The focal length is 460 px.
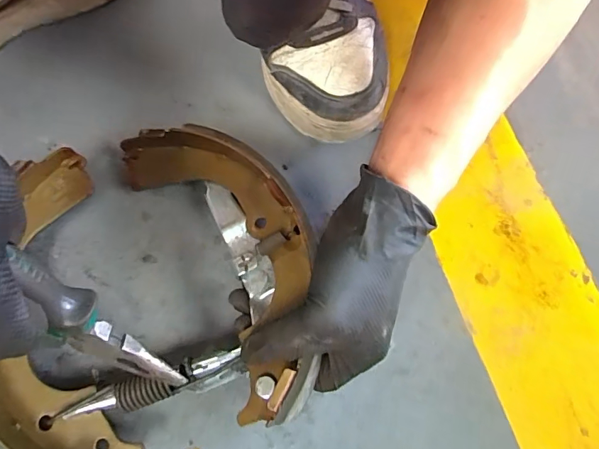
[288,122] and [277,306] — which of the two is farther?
[288,122]

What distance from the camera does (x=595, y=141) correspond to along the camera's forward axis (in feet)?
1.30

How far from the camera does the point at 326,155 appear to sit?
396 millimetres

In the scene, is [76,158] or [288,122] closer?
[76,158]

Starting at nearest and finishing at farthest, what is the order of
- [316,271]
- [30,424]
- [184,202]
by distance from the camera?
1. [316,271]
2. [30,424]
3. [184,202]

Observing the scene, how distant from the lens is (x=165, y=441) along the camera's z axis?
0.33 m

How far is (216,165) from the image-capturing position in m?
0.36

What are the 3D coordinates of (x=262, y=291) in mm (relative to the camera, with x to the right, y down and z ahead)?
(-27, 48, 329)

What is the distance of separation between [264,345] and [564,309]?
0.23 metres

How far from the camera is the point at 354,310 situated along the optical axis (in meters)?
0.26

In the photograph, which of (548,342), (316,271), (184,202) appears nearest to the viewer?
(316,271)

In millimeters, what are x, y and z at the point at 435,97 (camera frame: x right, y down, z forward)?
(81, -76, 275)

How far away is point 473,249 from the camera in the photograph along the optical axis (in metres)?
0.37

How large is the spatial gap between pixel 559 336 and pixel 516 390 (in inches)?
2.09

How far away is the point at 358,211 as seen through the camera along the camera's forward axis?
0.899ft

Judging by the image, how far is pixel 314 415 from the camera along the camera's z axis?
326 mm

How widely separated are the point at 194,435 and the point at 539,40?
34.2 cm

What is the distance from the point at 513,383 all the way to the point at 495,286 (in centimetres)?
7.1

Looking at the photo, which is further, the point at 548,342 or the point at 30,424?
the point at 548,342

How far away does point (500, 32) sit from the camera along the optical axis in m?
0.26

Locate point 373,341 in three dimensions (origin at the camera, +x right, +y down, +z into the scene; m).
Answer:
(0.045, 0.071, 0.279)

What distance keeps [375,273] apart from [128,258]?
0.21m

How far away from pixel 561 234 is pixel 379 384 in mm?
187
